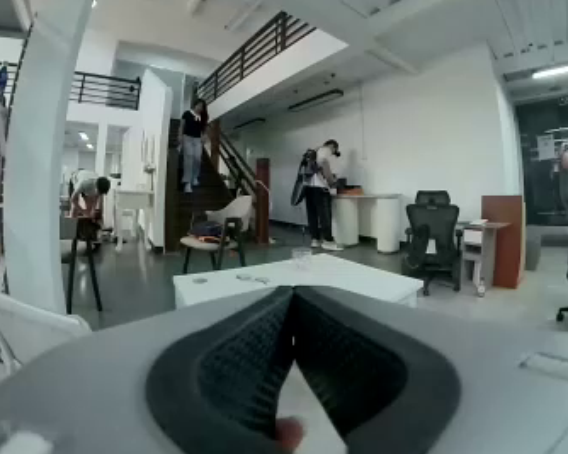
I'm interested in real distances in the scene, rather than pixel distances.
The spot at pixel (359, 140) to the spot at pixel (211, 152), how far? Answer: 3.09 meters.
Is the spot at pixel (359, 140) less than 2 meters from the camera? Reply YES or NO. Answer: NO.
Tell me which of the spot at pixel (419, 96) and the spot at pixel (298, 272) sits nearer to the lens. Answer: The spot at pixel (298, 272).
